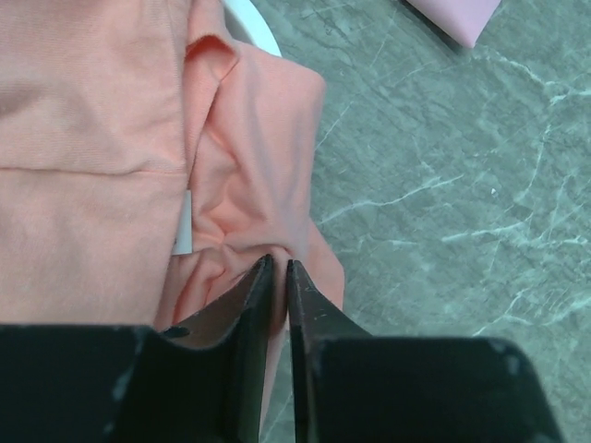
Checking: how far is point [31, 107] from my camera right now, in cm?
Answer: approx. 12.9 cm
What is the distance between the camera and point [371, 58], in cm?
Answer: approx. 27.9 cm
camera to point [399, 69] distance pls
Answer in cm.
Answer: approx. 28.4 cm
Distance, point [31, 107] to point [183, 42], in cm?
Answer: approx. 6.0 cm
Looking at this photo, what's the depth of point [240, 99], in cm?
Answer: approx. 15.0 cm
Say which is nearer to the lens: point [382, 19] or point [247, 224].
Answer: point [247, 224]
What distance separates point [183, 42] from the camera, in cm?
Answer: approx. 13.9 cm
